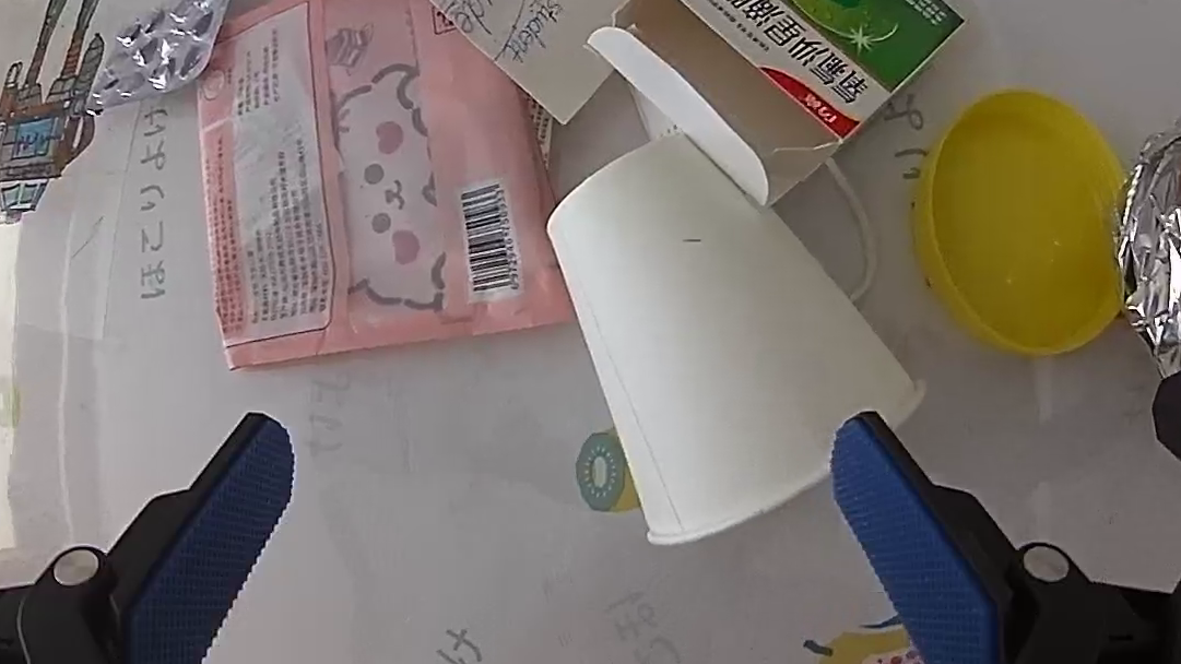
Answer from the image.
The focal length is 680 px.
[request] When shrinking the frame from the right edge only, which survives the crop longest, the pink packet at 375,187 or the paper cup?
Options: the paper cup | the pink packet
[reply] the pink packet
[request] Does the paper cup fail to be farther from the camera than the pink packet at 375,187?
Options: no | yes
[reply] yes
[request] Splitting the image with a vertical line between the paper cup and the pink packet at 375,187, is the paper cup in the left or right part?
Options: left | right
[reply] right
[request] Which fits the blank to make this true, closer to or farther from: 'the pink packet at 375,187 is ___ the camera than the paper cup'?
Options: closer to | farther from
[reply] farther from
